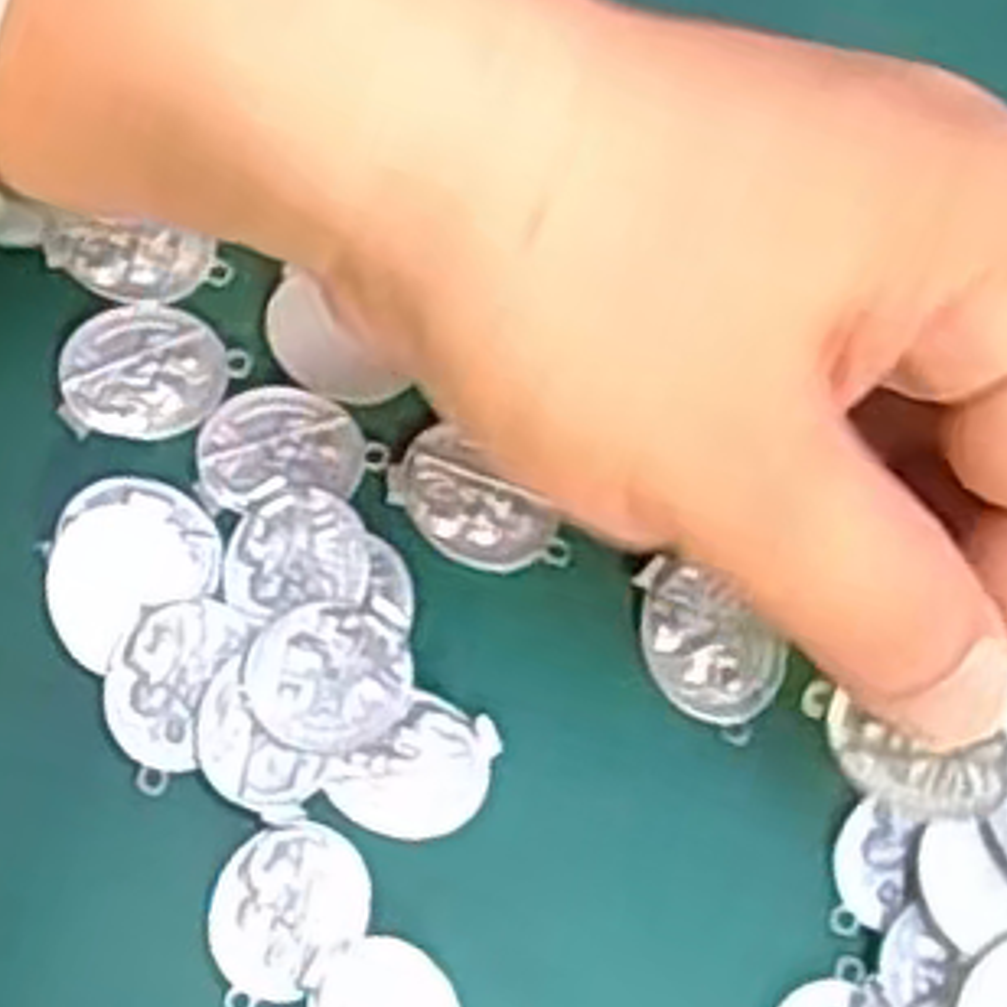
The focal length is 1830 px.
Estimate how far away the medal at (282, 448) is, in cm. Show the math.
Edges: (193, 448), (371, 448)
Real size ≈ 2.7 cm
Apparent size = 371 − 193 = 178 px
Distance = focal length × real size ÷ apparent size = 1830 × 2.7 ÷ 178 = 27.8 cm
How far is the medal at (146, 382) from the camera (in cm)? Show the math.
Edges: (57, 373), (235, 373)
Real size ≈ 2.7 cm
Apparent size = 235 − 57 = 178 px
Distance = focal length × real size ÷ apparent size = 1830 × 2.7 ÷ 178 = 27.8 cm
